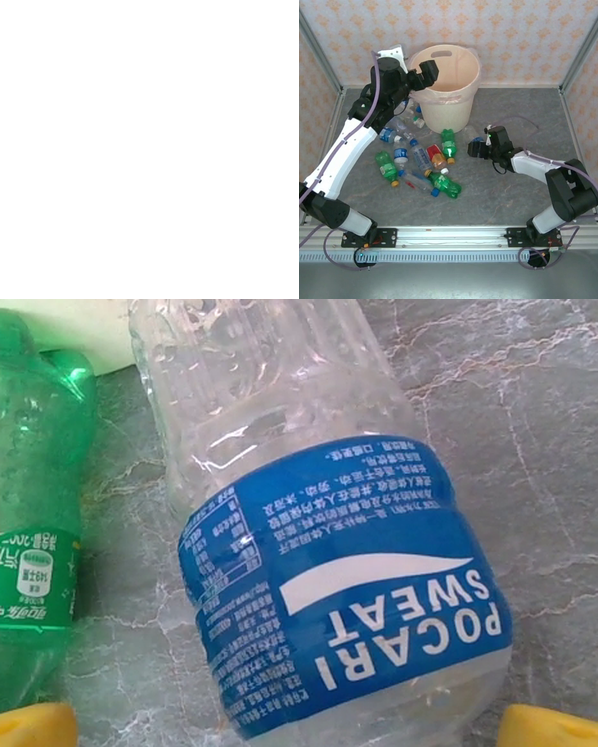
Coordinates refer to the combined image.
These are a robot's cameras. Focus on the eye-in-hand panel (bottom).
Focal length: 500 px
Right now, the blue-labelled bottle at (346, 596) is 0.03 m from the gripper tips.
